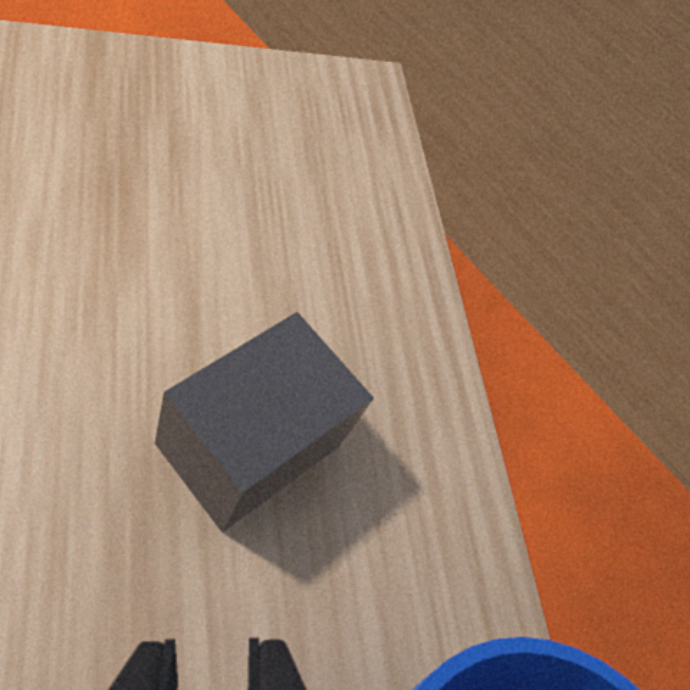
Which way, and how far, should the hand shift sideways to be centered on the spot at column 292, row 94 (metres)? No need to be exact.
0.02 m right
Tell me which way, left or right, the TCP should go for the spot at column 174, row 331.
Left
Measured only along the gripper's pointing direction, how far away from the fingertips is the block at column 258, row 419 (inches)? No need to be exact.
4 in
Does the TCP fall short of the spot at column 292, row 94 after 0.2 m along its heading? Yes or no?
Yes
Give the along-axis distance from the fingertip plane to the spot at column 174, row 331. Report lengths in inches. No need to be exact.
6 in
